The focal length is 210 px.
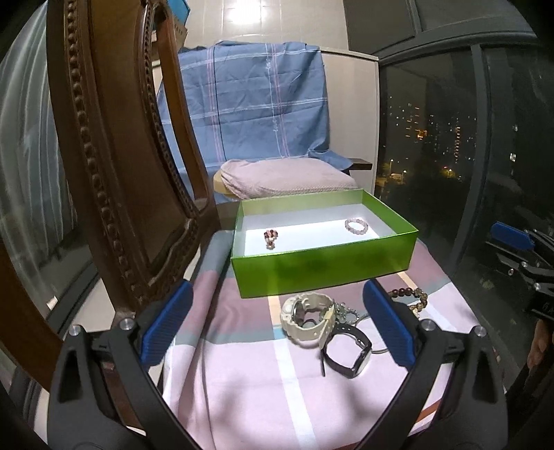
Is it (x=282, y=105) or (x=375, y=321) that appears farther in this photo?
(x=282, y=105)

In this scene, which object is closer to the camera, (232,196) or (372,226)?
(372,226)

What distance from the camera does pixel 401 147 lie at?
998mm

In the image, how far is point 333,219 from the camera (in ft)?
1.521

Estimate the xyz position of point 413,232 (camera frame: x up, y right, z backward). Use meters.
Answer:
(-0.019, 0.200, -0.264)

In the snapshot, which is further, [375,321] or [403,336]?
[375,321]

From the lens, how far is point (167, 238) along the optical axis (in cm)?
22.8

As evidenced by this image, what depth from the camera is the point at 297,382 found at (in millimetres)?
165

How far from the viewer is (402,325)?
0.217 ft

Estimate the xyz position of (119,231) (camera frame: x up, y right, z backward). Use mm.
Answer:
(-10, -133, -143)

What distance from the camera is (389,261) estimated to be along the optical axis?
282 mm

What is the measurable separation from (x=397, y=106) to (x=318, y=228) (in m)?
1.017

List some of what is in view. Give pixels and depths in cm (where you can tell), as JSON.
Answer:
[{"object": "red-brown bead bracelet", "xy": [271, 238]}, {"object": "cream watch", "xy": [306, 320], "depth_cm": 23.7}, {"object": "black watch", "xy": [349, 353], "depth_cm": 18.9}, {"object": "pale pink bead bracelet", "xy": [355, 227]}, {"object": "green box", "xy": [321, 267], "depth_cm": 27.0}]

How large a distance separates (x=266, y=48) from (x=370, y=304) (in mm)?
1227

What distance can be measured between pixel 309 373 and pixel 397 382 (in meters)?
0.095

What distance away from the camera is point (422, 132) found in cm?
79.5

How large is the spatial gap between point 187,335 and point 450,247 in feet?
3.271

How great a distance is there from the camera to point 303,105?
100.0 centimetres
